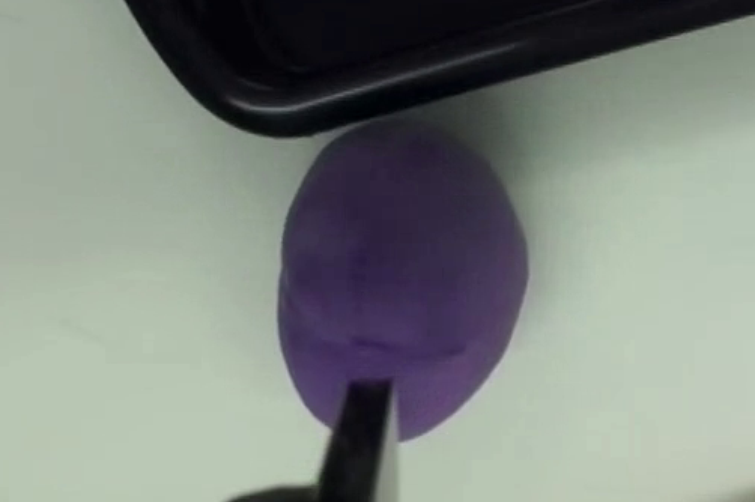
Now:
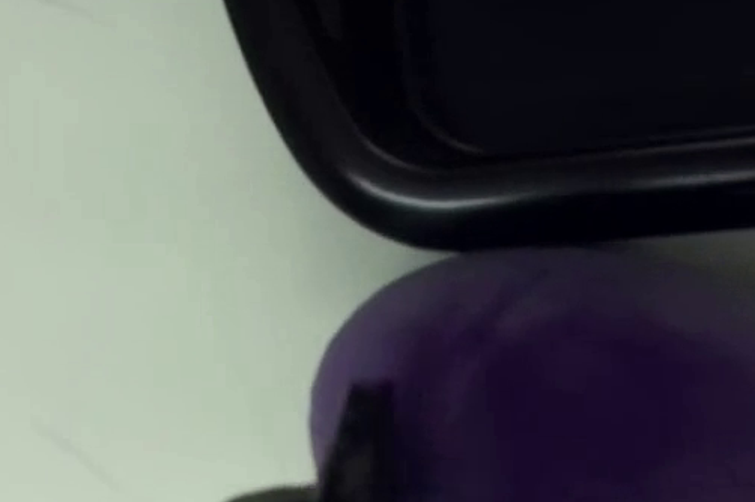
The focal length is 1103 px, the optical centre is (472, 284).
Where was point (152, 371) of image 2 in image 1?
[119, 261]
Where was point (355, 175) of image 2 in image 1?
[233, 99]
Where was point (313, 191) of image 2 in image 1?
[206, 114]
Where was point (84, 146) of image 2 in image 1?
[38, 114]
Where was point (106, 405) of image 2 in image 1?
[90, 291]
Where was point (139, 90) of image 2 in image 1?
[70, 68]
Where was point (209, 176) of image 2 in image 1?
[132, 119]
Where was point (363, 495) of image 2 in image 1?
on the gripper
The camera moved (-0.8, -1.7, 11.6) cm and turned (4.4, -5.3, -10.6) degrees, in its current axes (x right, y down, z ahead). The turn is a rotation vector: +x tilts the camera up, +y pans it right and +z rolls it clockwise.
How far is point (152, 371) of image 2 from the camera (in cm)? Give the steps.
Match in image 1: (119, 261)
Lens distortion: small
Corrected for the turn = (119, 261) rotated by (-4.4, 5.3, 10.6) degrees = (230, 291)
Parallax in y = 291 - 371 = -80 px
Pixels from centre = 291 - 284 = 7 px
Depth = (focal length * move down - pixels from centre * move ahead) / parallax = (1103 * (-1.7) - 7 * 11.6) / (-80) = (-1875.1 - 81.2) / (-80) = -1956.3 / (-80) = 24.5 cm
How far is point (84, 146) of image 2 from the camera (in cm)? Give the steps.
Match in image 1: (38, 114)
Lens distortion: small
Corrected for the turn = (38, 114) rotated by (-4.4, 5.3, 10.6) degrees = (185, 139)
Parallax in x = 185 - 84 = 101 px
Pixels from centre = 185 - 472 = -287 px
Depth = (focal length * move right - pixels from centre * move ahead) / parallax = (1103 * (-0.8) - (-287) * 11.6) / 101 = (-882.4 - (-3329.2)) / 101 = 2446.8 / 101 = 24.2 cm
